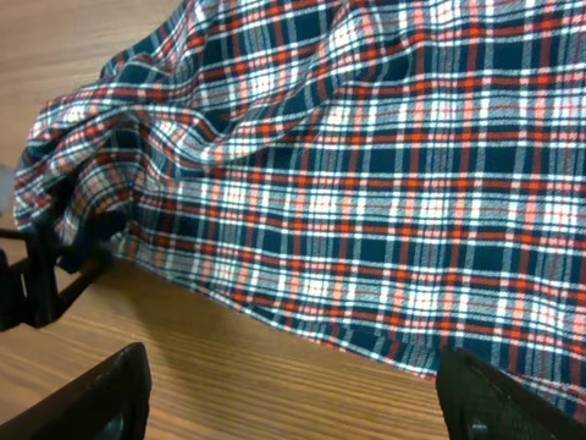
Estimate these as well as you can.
1. Estimate the distance from the camera to the point at (548, 278).
A. 28 cm
B. 15 cm
A
2. Depth estimate for the point at (343, 128), please.
A. 18 cm
B. 32 cm
B
3. From the camera, how far is the point at (565, 113)?
A. 13 cm
B. 19 cm
C. 9 cm
D. 27 cm
D
4. Depth check: which is nearer the camera, the point at (78, 47) or the point at (493, 201)?
A. the point at (78, 47)
B. the point at (493, 201)
B
5. Which is the far one, the point at (545, 322) or the point at (134, 133)?
A. the point at (134, 133)
B. the point at (545, 322)
A
